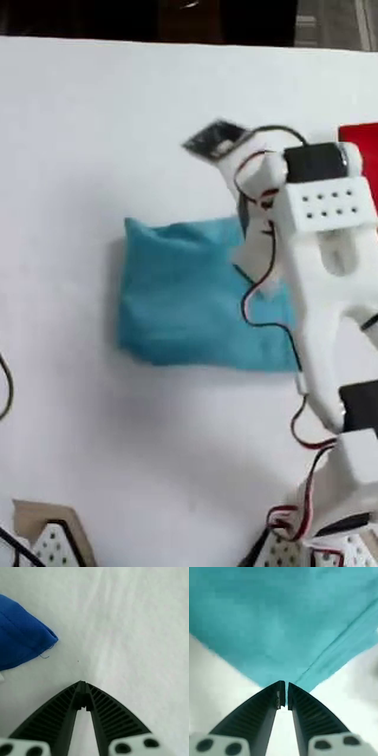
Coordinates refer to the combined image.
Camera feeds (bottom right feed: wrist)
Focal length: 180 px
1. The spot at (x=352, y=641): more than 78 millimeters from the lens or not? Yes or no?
Yes
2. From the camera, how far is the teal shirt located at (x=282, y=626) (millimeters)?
184 millimeters
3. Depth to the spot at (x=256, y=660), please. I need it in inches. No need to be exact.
8 inches
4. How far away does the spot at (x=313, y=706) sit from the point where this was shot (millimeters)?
102 millimeters
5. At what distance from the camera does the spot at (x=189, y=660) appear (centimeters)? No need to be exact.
21 centimeters
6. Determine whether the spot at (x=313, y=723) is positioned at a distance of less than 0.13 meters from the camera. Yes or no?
Yes
